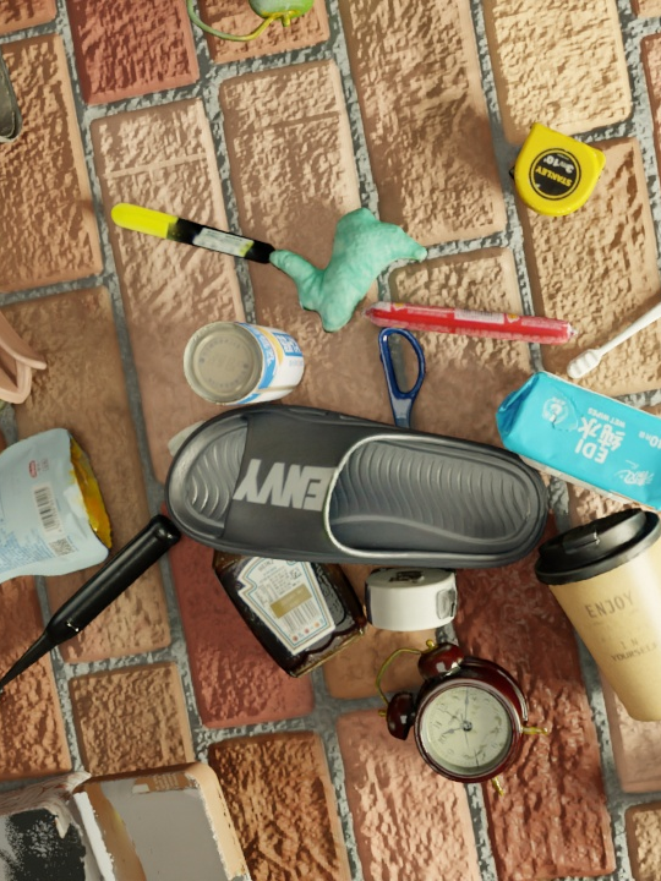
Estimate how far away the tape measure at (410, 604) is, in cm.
79.5
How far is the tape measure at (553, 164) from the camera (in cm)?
78.2
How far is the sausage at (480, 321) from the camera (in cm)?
79.7
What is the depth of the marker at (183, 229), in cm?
82.3
